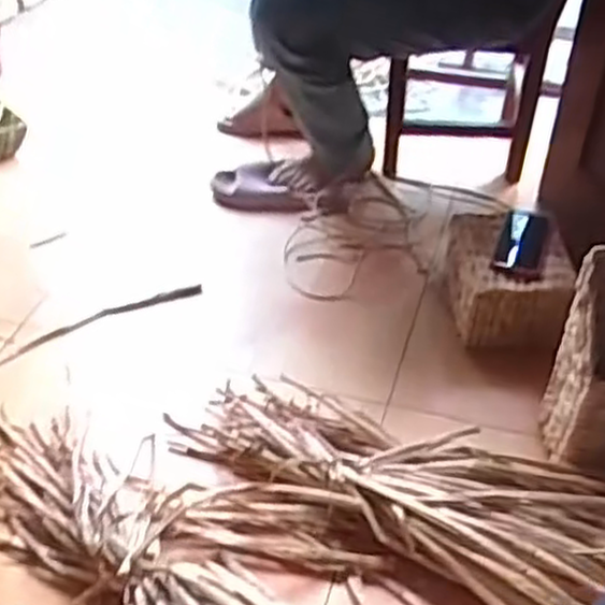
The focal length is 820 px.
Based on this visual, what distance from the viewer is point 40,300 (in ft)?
4.578

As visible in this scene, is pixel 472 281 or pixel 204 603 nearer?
pixel 204 603

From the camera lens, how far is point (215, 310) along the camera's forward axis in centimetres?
134.5

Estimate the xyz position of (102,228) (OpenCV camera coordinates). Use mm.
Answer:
(-366, -130, 1570)

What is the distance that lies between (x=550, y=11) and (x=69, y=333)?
0.985 meters

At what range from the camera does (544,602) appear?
89.3 cm

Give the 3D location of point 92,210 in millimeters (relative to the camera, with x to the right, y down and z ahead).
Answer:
(-392, -167, 1609)

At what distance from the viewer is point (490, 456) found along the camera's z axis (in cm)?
103.2

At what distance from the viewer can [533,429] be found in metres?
1.143

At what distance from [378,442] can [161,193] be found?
2.631ft

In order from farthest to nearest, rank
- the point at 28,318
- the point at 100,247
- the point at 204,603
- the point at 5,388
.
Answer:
the point at 100,247, the point at 28,318, the point at 5,388, the point at 204,603

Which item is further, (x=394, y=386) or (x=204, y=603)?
(x=394, y=386)

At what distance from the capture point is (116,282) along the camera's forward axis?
1.435 metres

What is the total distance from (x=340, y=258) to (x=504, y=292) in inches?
14.09

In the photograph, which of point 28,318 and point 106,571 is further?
point 28,318

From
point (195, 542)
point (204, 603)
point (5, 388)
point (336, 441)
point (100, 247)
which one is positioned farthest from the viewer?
point (100, 247)

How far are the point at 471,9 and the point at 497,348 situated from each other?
569 mm

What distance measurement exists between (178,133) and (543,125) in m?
0.860

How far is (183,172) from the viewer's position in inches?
67.82

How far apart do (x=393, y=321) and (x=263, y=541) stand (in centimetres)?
49.2

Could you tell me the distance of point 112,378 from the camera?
120.9cm

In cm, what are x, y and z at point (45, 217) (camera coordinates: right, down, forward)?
(-47.4, -15.0, 159.2)

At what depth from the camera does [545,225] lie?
1307 millimetres
